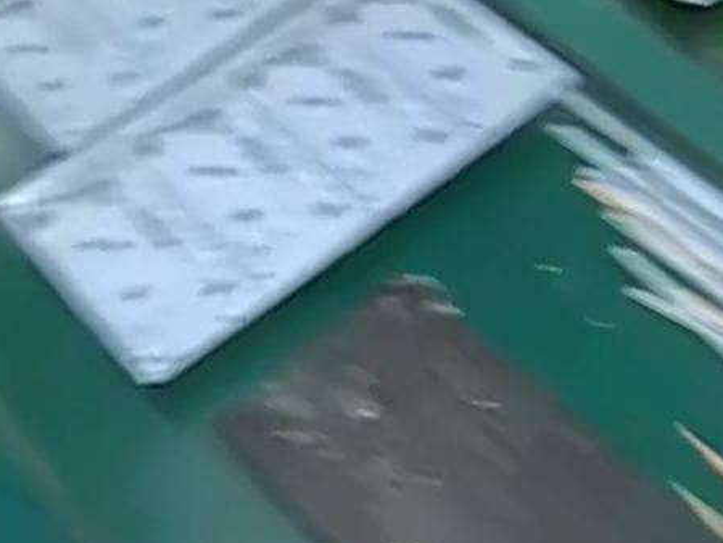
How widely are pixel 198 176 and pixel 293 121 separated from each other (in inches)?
1.95

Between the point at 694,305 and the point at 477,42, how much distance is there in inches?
6.16

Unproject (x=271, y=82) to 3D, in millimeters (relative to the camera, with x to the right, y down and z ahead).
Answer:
(-41, -85, 491)

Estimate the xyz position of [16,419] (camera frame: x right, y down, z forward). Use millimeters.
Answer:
(-194, 84, 602)

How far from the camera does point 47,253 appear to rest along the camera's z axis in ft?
1.488

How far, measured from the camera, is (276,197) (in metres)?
0.451

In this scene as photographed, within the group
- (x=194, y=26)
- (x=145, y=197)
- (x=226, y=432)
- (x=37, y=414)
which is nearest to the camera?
(x=226, y=432)

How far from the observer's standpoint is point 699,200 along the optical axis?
0.445 metres

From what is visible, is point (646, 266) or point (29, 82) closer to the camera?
point (646, 266)

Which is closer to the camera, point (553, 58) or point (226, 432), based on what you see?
point (226, 432)

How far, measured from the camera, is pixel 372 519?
14.91 inches

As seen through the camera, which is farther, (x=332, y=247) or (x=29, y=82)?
(x=29, y=82)

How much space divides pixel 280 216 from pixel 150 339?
0.245 ft

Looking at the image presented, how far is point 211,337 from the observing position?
1.376 feet

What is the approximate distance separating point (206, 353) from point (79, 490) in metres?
0.261

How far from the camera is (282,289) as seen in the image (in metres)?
0.429

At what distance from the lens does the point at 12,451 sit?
0.606 m

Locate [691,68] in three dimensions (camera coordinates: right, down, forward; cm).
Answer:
(14.8, -9.1, 47.9)

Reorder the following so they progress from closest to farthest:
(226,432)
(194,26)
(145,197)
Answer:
(226,432) < (145,197) < (194,26)

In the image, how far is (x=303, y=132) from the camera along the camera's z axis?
0.470m

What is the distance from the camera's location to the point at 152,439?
648 mm

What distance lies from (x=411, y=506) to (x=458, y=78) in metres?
0.195

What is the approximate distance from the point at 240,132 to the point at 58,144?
0.082 metres
